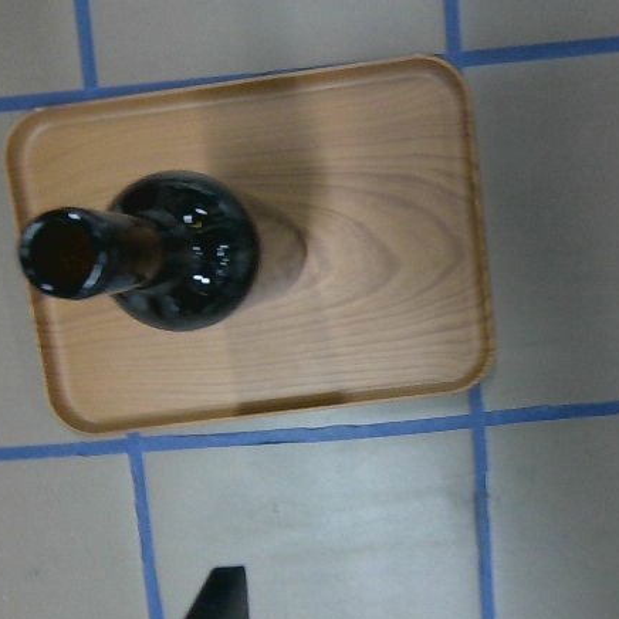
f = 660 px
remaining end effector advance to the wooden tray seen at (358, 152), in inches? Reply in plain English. In the pointing direction, the distance still to close between the jaws and the wooden tray seen at (358, 152) is 11.6 in.
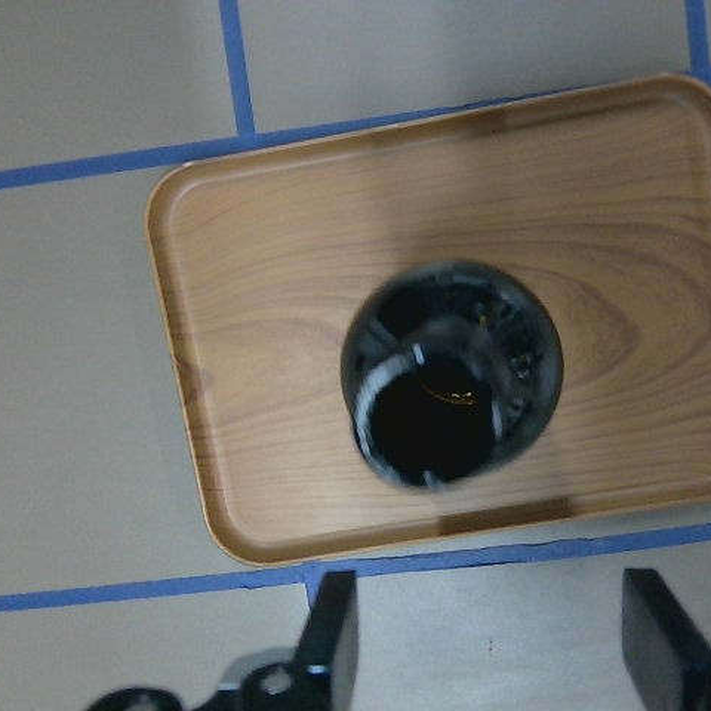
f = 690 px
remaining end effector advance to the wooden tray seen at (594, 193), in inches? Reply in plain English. In the pointing direction, the distance still to close between the jaws and the wooden tray seen at (594, 193) is 8.5 in.
